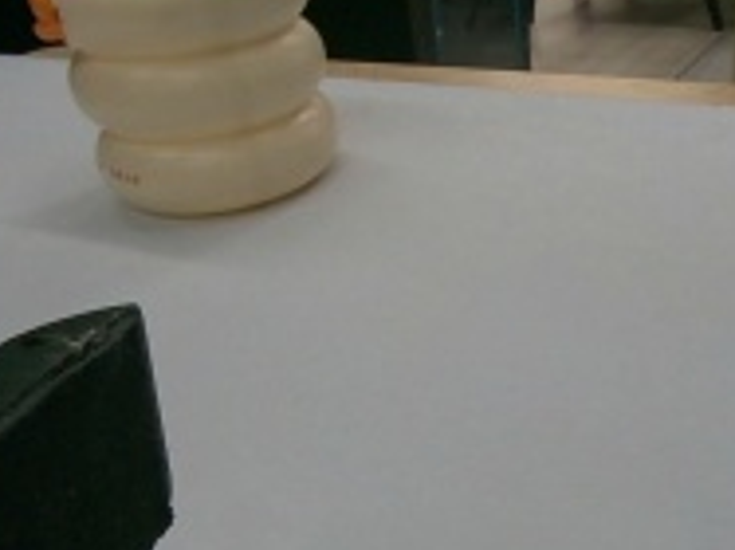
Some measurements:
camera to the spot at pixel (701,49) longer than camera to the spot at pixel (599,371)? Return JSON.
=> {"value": true}
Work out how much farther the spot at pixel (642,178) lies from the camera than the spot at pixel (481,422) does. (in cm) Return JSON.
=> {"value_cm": 12.2}
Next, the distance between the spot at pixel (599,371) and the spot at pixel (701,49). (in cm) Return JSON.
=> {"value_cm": 313.3}
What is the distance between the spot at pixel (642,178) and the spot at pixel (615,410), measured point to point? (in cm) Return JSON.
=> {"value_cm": 15.8}
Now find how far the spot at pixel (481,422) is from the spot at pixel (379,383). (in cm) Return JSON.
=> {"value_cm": 3.7}
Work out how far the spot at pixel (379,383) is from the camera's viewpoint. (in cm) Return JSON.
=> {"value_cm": 25.2}
